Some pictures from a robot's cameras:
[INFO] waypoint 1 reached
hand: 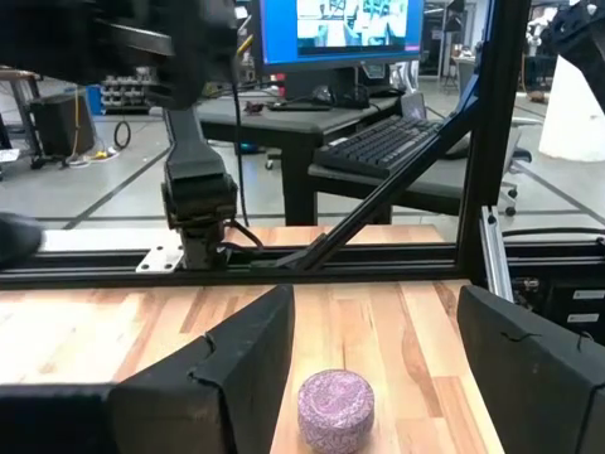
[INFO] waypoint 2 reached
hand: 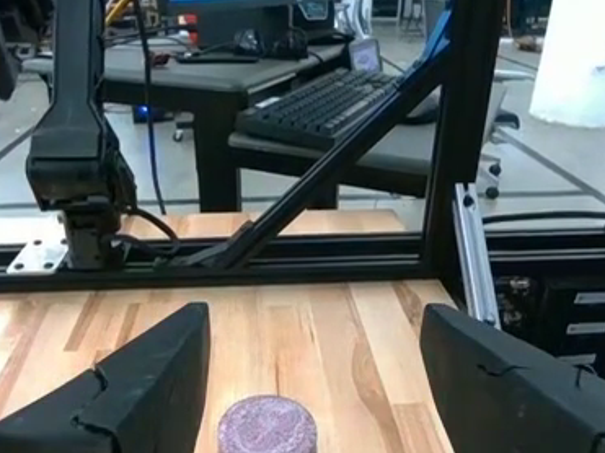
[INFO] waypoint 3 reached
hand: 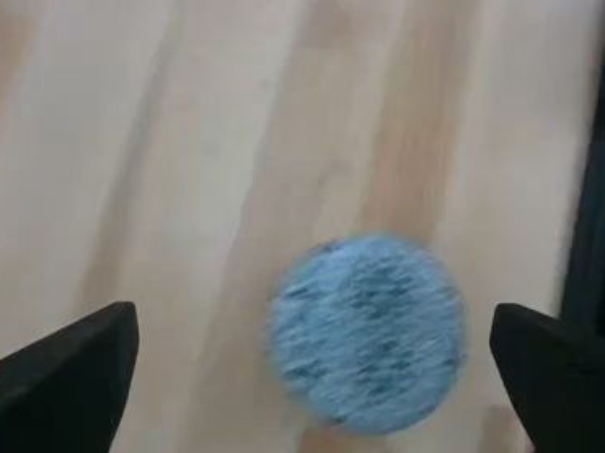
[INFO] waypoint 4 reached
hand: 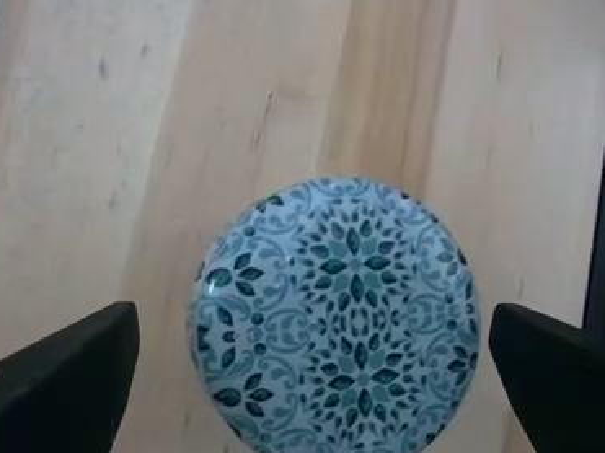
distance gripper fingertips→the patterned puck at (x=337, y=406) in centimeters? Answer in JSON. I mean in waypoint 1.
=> {"result_cm": 23.4}
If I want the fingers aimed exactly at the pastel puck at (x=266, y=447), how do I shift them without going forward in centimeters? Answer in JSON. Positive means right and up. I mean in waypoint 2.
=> {"right_cm": -1.3, "up_cm": -16.9}
